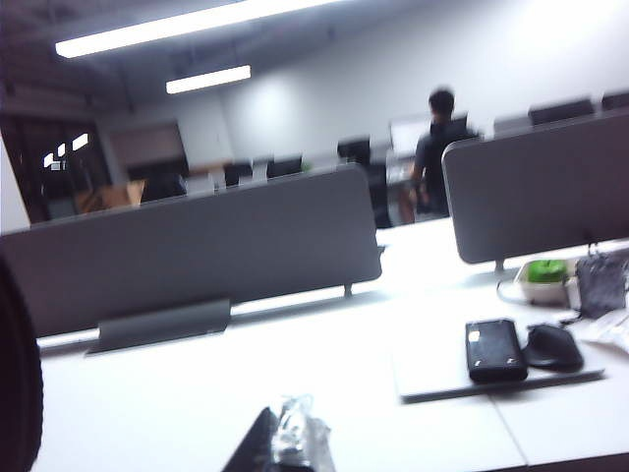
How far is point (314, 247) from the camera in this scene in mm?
1215

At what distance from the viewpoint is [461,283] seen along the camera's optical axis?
1108 millimetres

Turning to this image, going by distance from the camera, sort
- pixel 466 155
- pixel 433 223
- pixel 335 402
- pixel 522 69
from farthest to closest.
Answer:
pixel 522 69, pixel 433 223, pixel 466 155, pixel 335 402

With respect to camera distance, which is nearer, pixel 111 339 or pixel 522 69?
pixel 111 339

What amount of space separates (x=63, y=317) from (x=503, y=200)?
3.934ft

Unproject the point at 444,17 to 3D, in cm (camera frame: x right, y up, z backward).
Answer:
(138.9, 242.6, -501.4)

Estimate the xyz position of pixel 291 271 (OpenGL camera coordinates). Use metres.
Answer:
(-0.079, -0.102, -1.222)

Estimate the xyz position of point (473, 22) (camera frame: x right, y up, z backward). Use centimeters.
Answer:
(168.5, 234.0, -494.9)

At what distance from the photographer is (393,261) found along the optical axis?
4.571 feet

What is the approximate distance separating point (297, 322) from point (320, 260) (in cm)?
22.0

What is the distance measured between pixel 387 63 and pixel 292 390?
16.731 feet

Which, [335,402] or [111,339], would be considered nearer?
[335,402]

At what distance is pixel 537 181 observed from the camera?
116.2 cm

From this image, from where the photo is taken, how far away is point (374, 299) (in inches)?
43.80

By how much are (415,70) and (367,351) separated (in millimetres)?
4933

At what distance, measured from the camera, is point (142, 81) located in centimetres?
587.3

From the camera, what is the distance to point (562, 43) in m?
4.756

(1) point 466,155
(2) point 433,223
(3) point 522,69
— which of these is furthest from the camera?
(3) point 522,69

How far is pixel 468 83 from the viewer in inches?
199.75

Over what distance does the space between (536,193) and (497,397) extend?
2.278 feet

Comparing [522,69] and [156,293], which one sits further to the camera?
[522,69]

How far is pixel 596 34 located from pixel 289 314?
16.859ft

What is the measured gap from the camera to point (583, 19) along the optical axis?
15.308 ft
